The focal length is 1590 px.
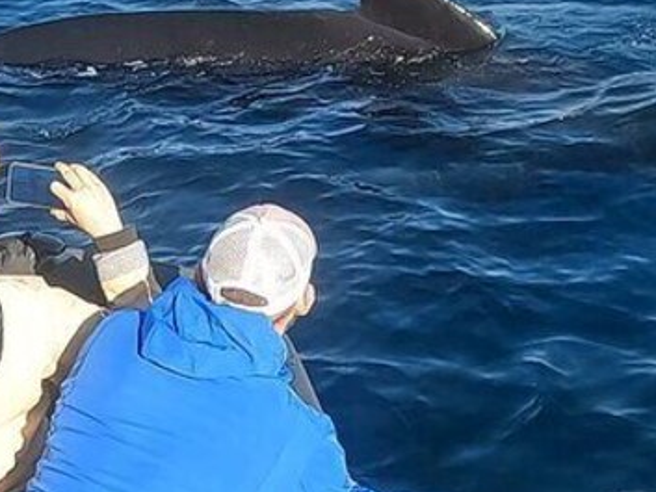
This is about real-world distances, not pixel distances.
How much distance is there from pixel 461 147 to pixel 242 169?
1.58 meters

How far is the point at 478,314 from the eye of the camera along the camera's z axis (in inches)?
376

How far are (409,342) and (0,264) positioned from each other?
326cm

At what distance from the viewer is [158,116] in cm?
1261

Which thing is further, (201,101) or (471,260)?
(201,101)

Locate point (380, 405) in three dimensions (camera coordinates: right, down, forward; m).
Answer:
(0.28, 0.87, 8.82)

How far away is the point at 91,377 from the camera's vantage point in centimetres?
471

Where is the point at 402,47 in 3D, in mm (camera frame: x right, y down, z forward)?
(608, -1629, 13035)

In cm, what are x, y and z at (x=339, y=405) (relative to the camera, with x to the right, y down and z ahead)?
(6, 88, 886)

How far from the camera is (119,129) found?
12451 millimetres

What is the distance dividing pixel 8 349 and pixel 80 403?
0.46 metres

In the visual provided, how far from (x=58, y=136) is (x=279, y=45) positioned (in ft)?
6.87

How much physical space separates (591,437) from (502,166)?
10.3 ft

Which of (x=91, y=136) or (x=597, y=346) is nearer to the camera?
(x=597, y=346)

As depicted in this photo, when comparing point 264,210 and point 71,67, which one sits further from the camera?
point 71,67

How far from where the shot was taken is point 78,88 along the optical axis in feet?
43.7

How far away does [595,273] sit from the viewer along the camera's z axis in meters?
9.87

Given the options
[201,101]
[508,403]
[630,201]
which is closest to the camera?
[508,403]

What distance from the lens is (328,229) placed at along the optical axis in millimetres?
10637

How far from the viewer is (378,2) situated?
13.1 metres

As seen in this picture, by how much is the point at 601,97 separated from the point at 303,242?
7.55m

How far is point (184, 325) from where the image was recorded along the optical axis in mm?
4634

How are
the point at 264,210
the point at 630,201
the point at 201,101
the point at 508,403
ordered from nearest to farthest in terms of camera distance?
the point at 264,210, the point at 508,403, the point at 630,201, the point at 201,101
